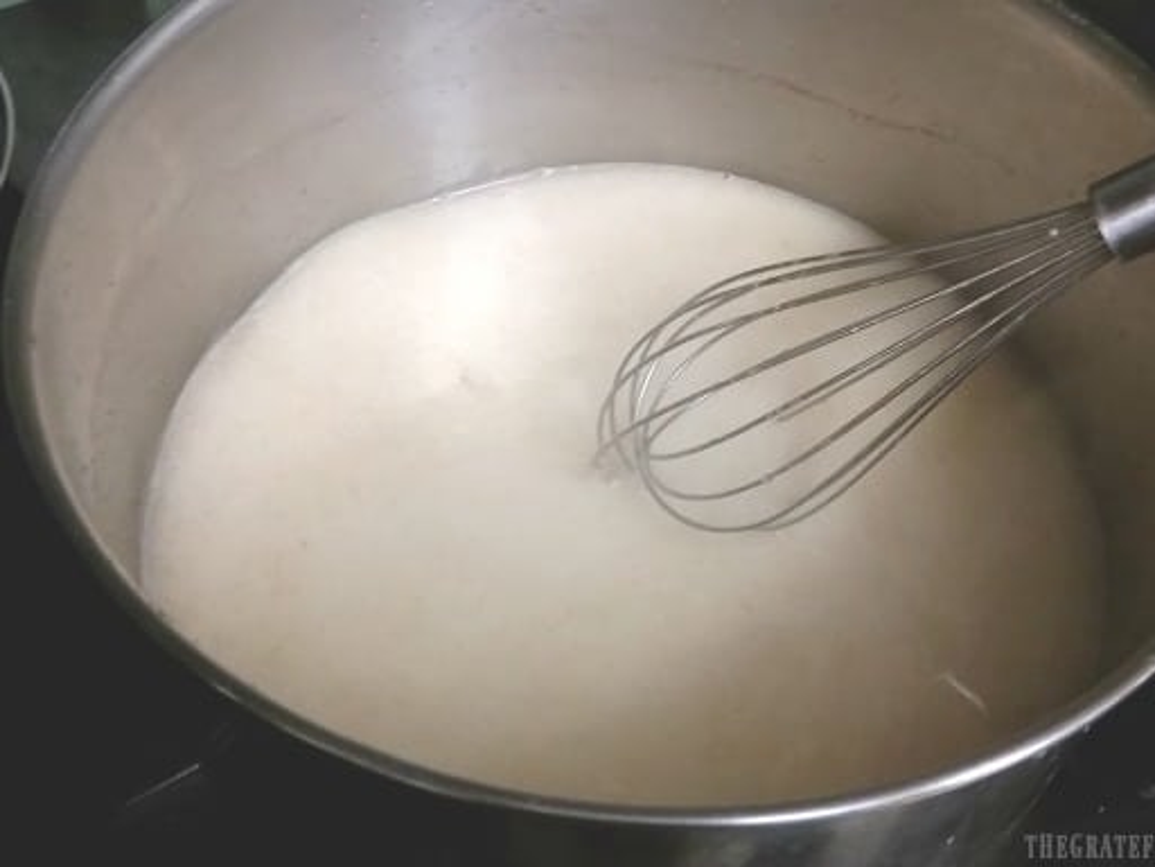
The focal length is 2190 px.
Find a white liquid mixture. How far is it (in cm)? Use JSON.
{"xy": [565, 579], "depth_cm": 50.0}
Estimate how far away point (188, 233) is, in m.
0.508
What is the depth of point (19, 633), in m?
0.439
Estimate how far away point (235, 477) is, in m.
0.512
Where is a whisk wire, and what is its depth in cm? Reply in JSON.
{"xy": [711, 319], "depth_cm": 55.4}
